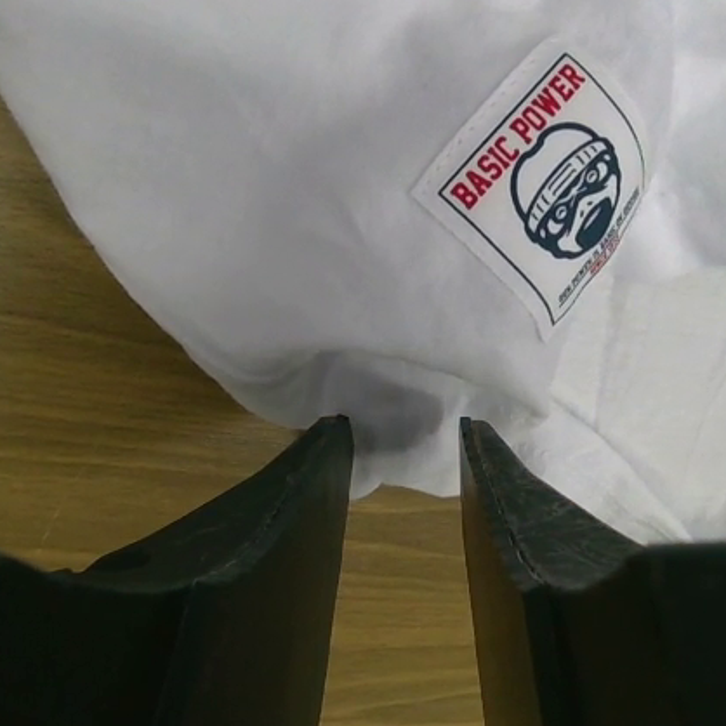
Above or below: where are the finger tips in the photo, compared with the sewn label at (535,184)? below
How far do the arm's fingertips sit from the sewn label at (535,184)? 62 millimeters
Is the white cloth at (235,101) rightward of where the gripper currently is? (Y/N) N
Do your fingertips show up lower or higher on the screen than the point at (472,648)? higher
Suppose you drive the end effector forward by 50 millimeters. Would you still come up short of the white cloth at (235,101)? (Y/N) N
